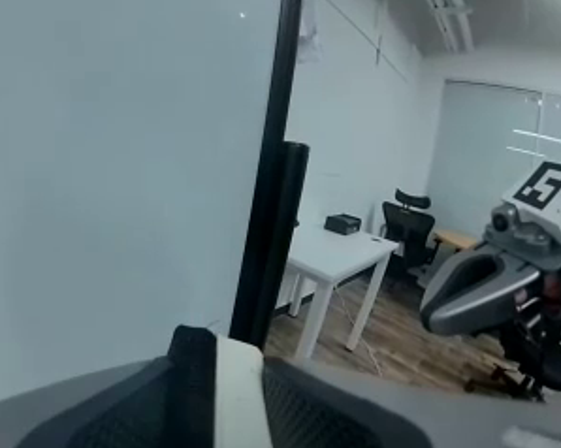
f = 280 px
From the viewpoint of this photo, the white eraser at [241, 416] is 0.09 meters away.
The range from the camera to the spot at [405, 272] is 3.22 meters.
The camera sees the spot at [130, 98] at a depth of 0.11 meters.
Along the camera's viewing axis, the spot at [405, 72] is 2.75 meters out.
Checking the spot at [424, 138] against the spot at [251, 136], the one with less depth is the spot at [251, 136].
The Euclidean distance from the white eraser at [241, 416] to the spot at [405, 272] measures 3.48 meters.
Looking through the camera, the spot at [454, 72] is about 2.98 meters away.
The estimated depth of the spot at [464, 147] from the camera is 3.01 meters.
